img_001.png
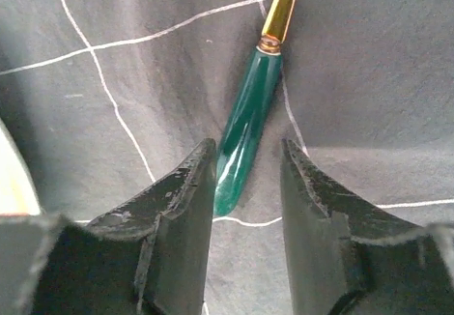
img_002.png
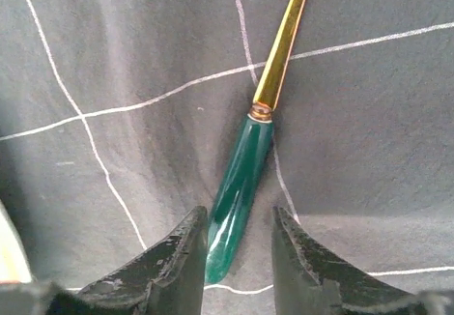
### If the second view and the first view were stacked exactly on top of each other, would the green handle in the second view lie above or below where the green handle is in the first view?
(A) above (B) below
B

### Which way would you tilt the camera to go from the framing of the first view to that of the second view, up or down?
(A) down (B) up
B

